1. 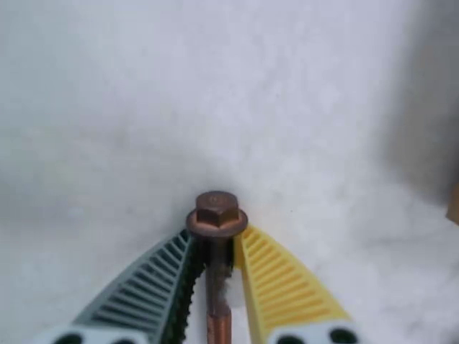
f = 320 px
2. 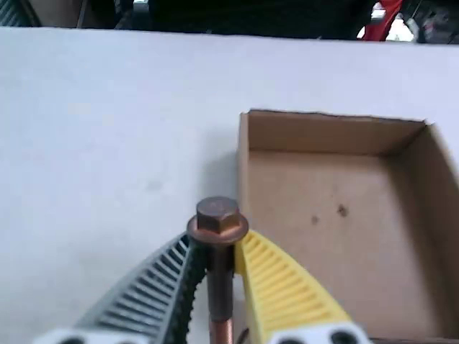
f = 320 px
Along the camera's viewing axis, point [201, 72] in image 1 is 0.11 metres out.
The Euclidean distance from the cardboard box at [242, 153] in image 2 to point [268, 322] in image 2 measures 0.16 metres.
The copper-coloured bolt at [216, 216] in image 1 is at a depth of 0.11 metres.
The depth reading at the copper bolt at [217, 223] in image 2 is 0.11 metres.
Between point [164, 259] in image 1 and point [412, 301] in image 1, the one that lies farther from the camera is point [412, 301] in image 1.
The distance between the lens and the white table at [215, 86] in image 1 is 0.12 metres.
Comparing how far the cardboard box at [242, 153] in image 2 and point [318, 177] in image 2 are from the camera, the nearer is the cardboard box at [242, 153] in image 2.
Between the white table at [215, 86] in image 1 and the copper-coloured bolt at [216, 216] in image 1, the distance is 0.05 metres.
